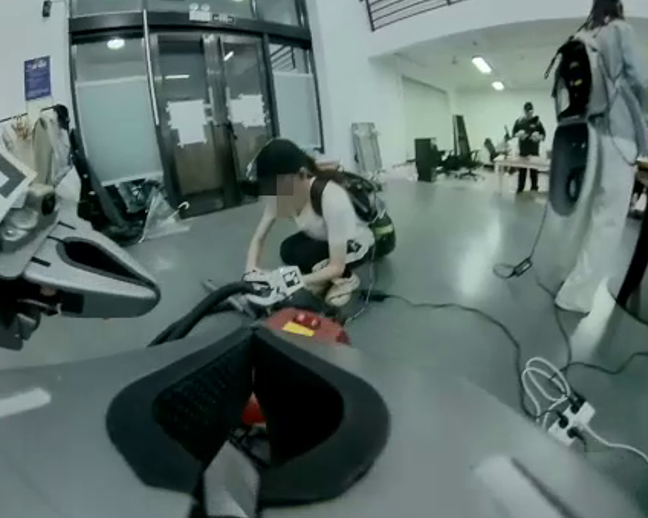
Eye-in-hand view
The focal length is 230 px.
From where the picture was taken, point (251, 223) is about 2.40 m away.
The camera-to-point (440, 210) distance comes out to 2.59 m.
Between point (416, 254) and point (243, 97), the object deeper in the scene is point (243, 97).
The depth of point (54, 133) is 0.91 m.
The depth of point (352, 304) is 1.25 m.
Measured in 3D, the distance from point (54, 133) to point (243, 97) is 2.33 m.
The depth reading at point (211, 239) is 2.05 m.
